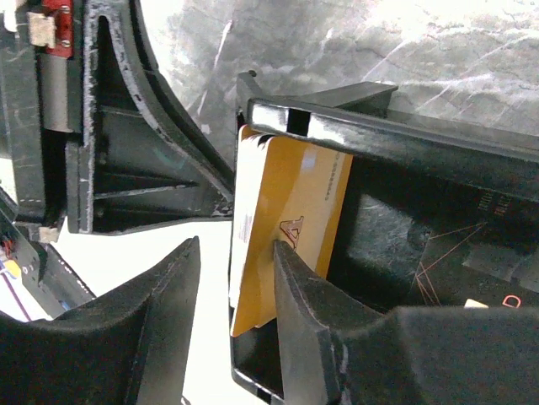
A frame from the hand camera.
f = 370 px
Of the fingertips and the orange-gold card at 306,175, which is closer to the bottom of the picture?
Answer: The fingertips are nearer the bottom of the picture than the orange-gold card at 306,175.
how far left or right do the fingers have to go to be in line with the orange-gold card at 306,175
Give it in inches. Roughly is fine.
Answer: Best guess: 1 in to the right.
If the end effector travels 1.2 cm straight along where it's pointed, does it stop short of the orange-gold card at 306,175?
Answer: yes
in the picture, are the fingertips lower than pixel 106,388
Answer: No.
